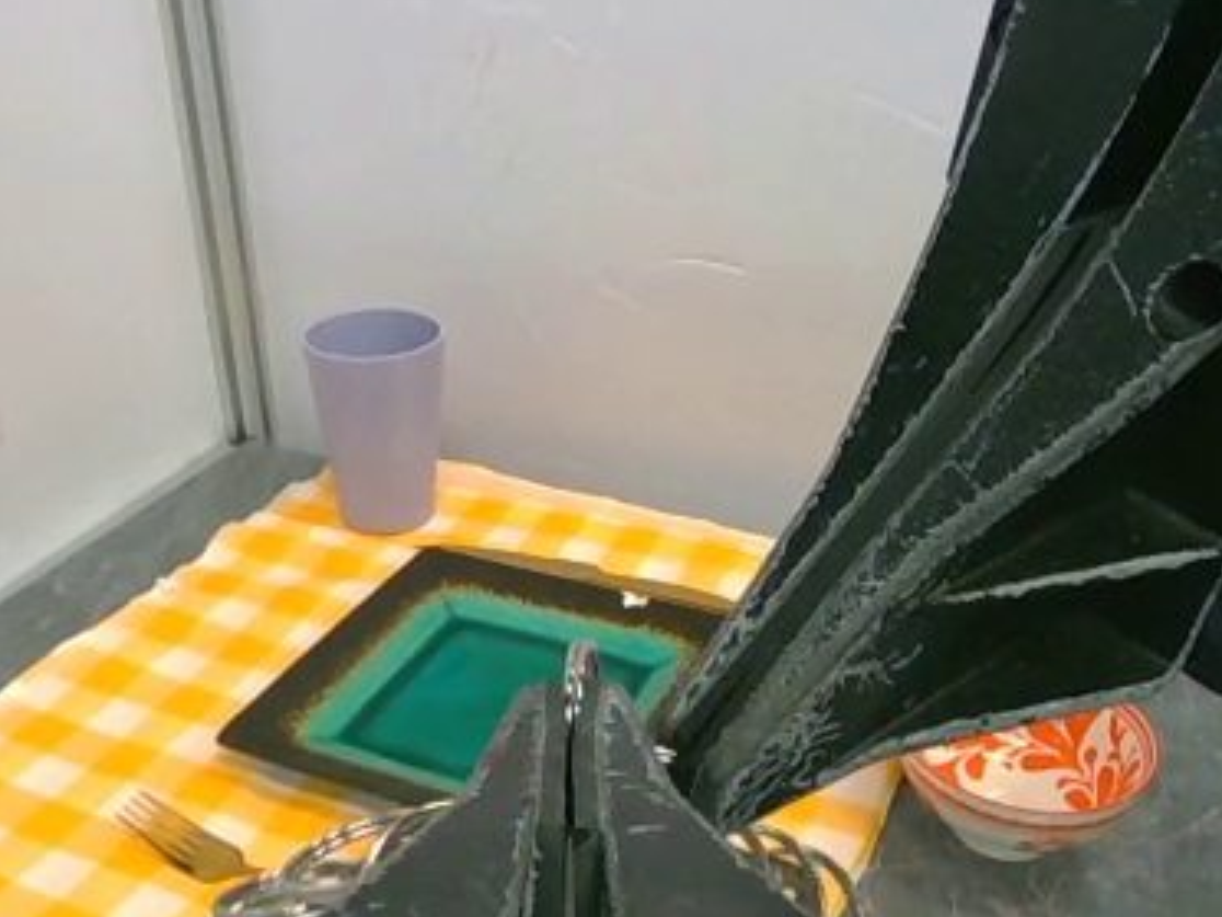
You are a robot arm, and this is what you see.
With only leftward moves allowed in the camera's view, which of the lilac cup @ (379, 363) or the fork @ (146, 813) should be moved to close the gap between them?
The lilac cup.
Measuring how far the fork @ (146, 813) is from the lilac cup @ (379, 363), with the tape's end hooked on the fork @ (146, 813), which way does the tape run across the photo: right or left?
Right.
